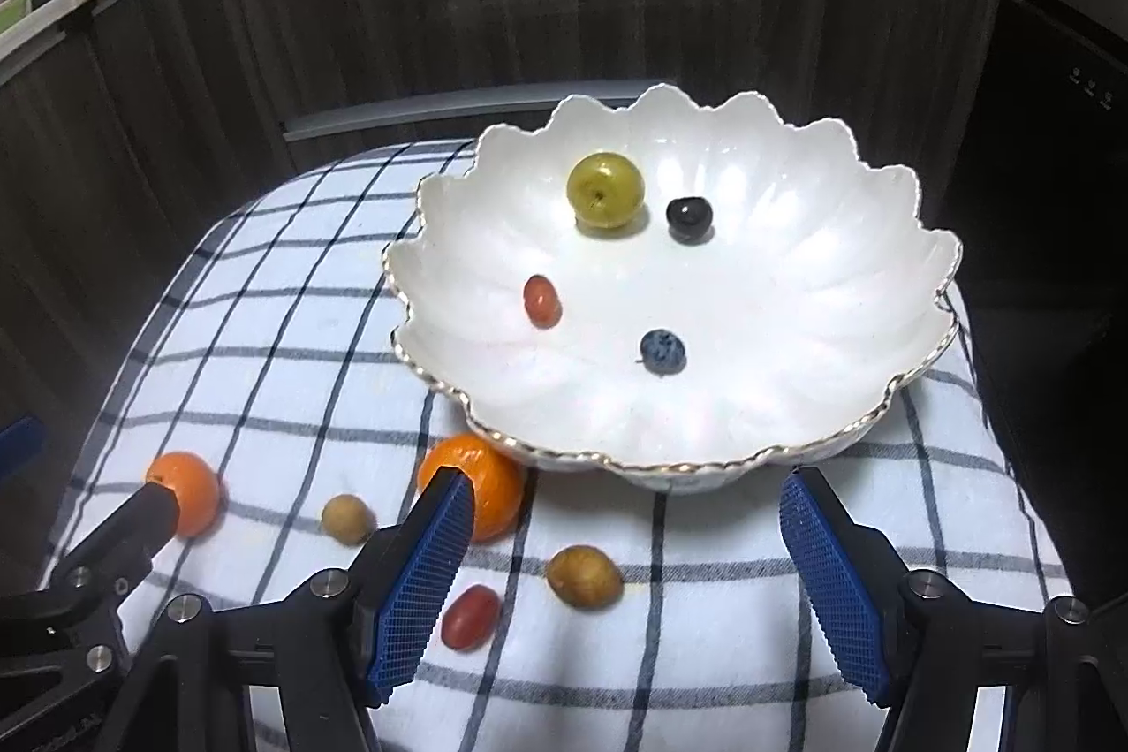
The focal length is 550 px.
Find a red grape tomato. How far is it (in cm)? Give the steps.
Position in the image: (541, 300)
Opposite edges: (531, 276), (551, 328)
Size in pixels = sqrt((551 - 531)^2 + (328 - 276)^2) = 56 px
Real size ≈ 3.0 cm
Distance = focal length * real size / size in pixels = 550 * 3.0 / 56 = 29.5 cm
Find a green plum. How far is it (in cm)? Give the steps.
Position in the image: (605, 189)
Opposite edges: (567, 190), (644, 190)
Size in pixels = 644 - 567 = 77 px
Real size ≈ 4.6 cm
Distance = focal length * real size / size in pixels = 550 * 4.6 / 77 = 32.9 cm
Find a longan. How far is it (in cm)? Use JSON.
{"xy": [346, 520], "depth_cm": 20.9}
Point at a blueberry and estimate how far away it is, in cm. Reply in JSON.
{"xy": [662, 353], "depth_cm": 26.0}
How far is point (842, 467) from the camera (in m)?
0.229
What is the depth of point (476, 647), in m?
0.186
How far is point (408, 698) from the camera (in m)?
0.168
